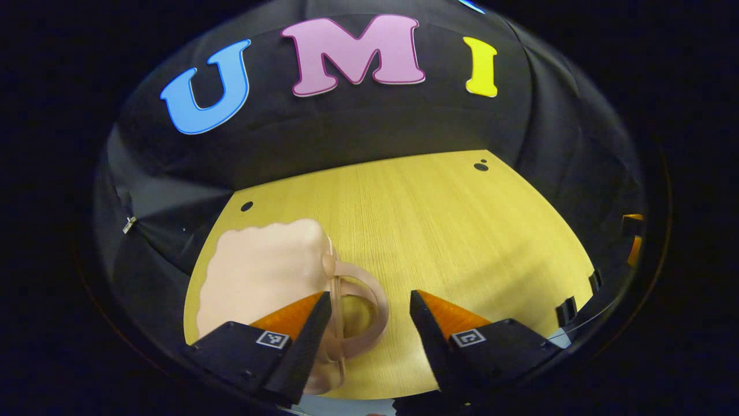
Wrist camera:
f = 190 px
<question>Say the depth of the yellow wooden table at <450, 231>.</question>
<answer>Its depth is about 38.4 centimetres.</answer>
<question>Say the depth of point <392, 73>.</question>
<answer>Its depth is about 37.2 centimetres.</answer>
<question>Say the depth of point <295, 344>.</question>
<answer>Its depth is about 6.6 centimetres.</answer>
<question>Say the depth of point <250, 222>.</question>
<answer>Its depth is about 47.0 centimetres.</answer>
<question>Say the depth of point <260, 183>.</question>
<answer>Its depth is about 61.4 centimetres.</answer>
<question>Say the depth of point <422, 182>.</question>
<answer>Its depth is about 53.2 centimetres.</answer>
